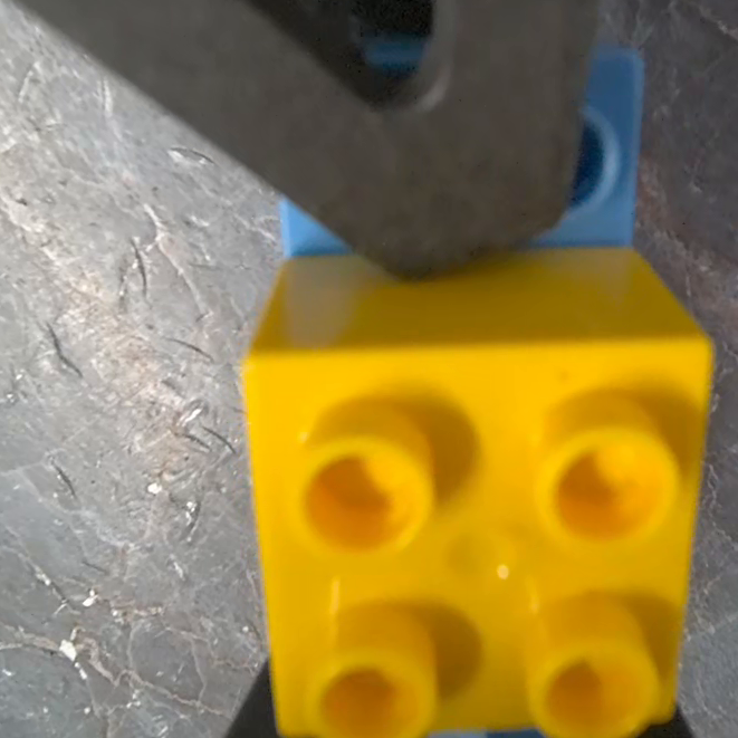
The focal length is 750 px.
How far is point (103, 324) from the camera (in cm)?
15.2
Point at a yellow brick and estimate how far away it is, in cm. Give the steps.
Position in the image: (480, 410)
Edge pixels: (474, 267), (489, 729)
Size in the image = sqrt((489 - 474)**2 + (729 - 267)**2) = 462 px
True size ~ 3.4 cm
Depth = focal length * true size / size in the image = 750 * 3.4 / 462 = 5.5 cm
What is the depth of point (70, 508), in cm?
16.5
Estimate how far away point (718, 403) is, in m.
0.163
